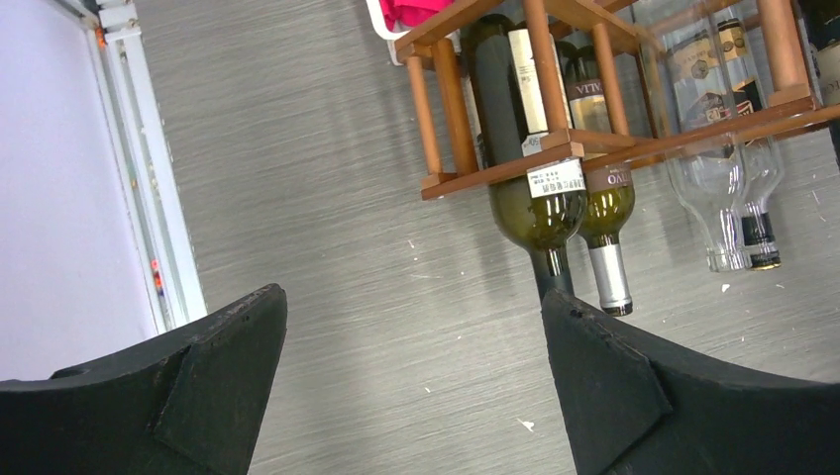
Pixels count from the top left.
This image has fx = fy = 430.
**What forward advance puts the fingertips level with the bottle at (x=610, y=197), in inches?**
7.8 in

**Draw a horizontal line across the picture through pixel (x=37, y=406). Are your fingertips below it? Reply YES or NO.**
NO

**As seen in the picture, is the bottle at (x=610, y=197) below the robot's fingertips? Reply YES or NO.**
NO

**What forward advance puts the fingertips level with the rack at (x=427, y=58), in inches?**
9.7 in

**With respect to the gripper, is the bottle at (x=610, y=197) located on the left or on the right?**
right

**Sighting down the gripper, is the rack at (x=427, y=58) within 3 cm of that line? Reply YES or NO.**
NO

